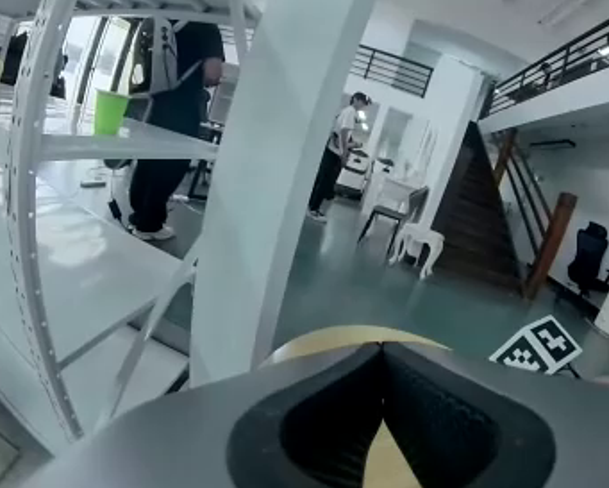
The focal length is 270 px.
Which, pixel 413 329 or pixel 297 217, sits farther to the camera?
pixel 413 329

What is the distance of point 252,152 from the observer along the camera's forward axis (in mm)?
656

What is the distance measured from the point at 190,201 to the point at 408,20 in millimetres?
6066

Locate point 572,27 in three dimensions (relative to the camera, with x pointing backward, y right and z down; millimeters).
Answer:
(-2801, 5468, -4665)

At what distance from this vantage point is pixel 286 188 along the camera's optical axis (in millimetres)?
659

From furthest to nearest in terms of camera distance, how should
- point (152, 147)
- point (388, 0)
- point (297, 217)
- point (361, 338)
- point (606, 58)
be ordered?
point (388, 0)
point (606, 58)
point (297, 217)
point (361, 338)
point (152, 147)

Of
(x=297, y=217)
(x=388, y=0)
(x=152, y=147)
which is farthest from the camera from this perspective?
(x=388, y=0)

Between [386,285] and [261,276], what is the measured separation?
1.613 meters

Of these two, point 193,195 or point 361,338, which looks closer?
point 361,338

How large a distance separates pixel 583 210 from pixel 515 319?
104.26 inches

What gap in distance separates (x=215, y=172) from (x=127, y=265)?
0.457 meters

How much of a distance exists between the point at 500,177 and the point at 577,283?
219.3 cm

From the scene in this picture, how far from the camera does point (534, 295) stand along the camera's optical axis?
2.377m

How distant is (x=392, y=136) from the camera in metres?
5.686

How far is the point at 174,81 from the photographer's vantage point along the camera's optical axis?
1.315 m

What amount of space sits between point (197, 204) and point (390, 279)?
200.8 centimetres

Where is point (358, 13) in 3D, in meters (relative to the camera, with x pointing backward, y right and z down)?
(-0.556, 0.110, -0.609)

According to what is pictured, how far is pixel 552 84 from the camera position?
2608 millimetres

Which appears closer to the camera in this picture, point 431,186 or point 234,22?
point 234,22

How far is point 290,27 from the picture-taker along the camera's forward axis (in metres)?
0.544

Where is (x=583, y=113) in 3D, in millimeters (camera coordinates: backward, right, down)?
(-1934, 3339, -1580)

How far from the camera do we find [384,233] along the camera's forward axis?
354.5cm

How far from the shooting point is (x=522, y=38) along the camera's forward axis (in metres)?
3.772
